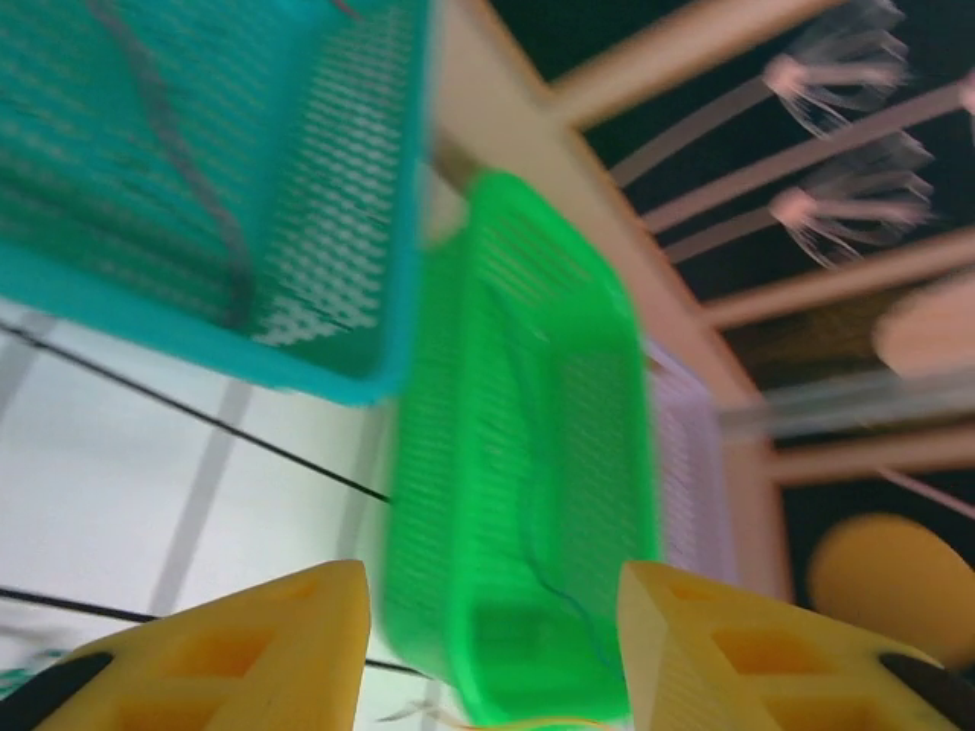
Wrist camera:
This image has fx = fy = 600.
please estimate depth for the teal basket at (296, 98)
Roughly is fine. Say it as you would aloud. Four hundred four millimetres.
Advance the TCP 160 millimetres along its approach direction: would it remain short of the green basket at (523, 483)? Yes.
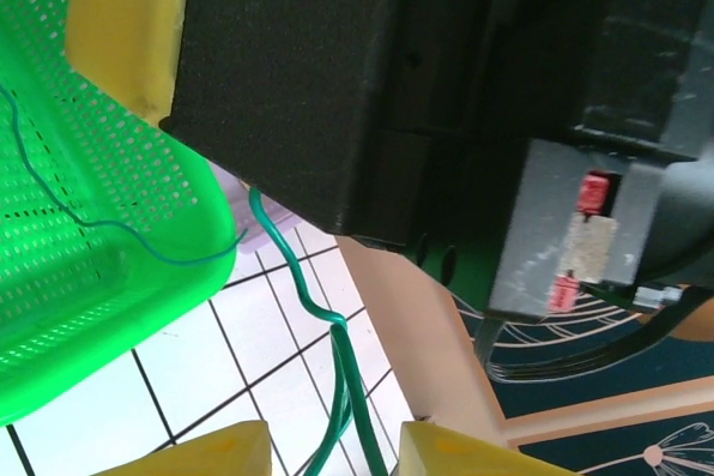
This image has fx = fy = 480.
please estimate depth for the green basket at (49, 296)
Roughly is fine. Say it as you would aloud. Three hundred thirty millimetres.
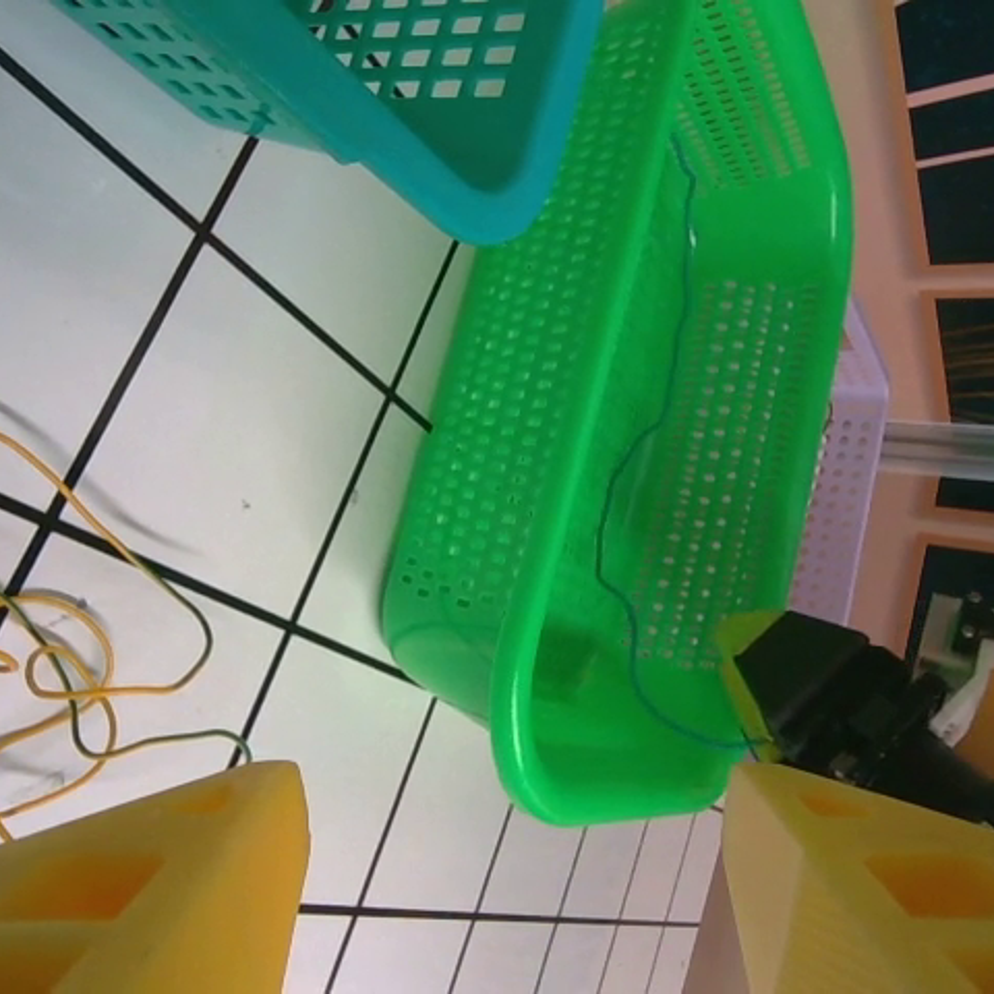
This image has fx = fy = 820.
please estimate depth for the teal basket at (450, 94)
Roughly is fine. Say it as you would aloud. Two hundred thirty-two millimetres.
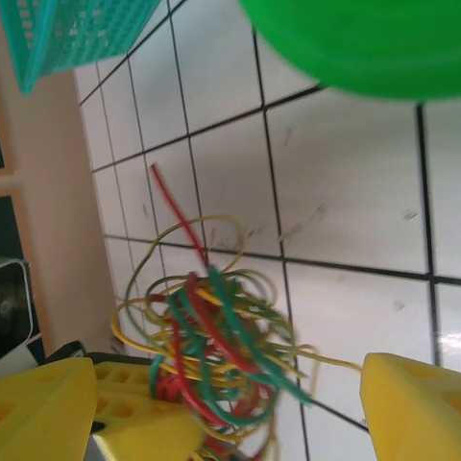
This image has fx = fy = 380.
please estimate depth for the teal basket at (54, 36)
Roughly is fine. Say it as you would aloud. Two hundred seventy-two millimetres.
